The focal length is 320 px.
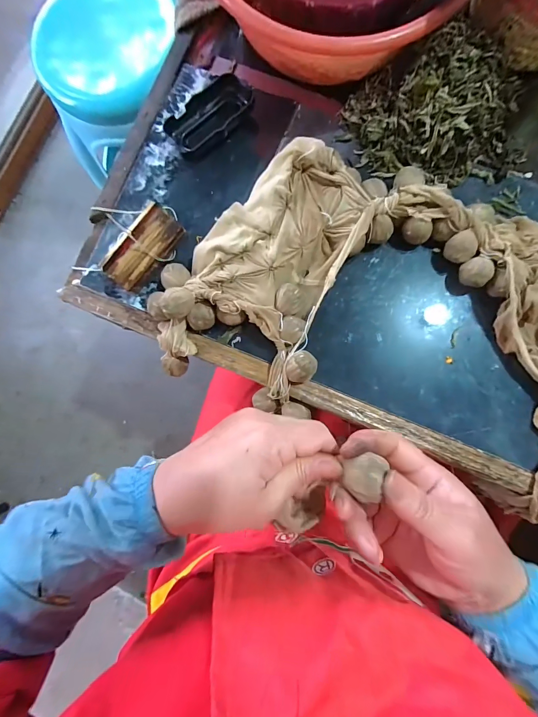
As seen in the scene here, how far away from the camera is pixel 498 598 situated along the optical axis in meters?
0.215

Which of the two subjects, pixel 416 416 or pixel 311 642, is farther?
pixel 416 416

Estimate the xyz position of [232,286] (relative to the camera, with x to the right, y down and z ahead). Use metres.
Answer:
(-0.040, -0.078, 0.347)

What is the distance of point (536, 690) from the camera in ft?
0.695

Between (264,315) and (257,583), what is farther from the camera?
(264,315)

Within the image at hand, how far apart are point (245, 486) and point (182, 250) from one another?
29.7 cm

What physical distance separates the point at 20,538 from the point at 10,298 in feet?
3.732

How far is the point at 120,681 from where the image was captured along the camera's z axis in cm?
17.6

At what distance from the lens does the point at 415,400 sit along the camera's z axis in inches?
14.02

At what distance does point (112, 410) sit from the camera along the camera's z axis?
101.1cm

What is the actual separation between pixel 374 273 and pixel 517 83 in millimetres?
276

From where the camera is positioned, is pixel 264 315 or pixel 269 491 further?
pixel 264 315

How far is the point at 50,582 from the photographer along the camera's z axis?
0.190 m

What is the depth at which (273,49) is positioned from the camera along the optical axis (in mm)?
348

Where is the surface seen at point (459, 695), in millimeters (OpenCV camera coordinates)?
(104, 184, 174)

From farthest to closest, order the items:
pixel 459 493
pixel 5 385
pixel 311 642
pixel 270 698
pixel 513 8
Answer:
1. pixel 5 385
2. pixel 513 8
3. pixel 459 493
4. pixel 311 642
5. pixel 270 698

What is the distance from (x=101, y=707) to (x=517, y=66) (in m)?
0.693

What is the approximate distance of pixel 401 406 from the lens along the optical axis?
35.7cm

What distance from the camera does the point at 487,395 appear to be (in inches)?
13.91

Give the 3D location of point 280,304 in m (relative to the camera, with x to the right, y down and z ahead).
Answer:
(0.012, -0.058, 0.341)

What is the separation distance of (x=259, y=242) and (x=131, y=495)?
266 millimetres

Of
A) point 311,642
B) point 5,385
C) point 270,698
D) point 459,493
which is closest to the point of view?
point 270,698

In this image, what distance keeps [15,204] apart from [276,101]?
1102 millimetres
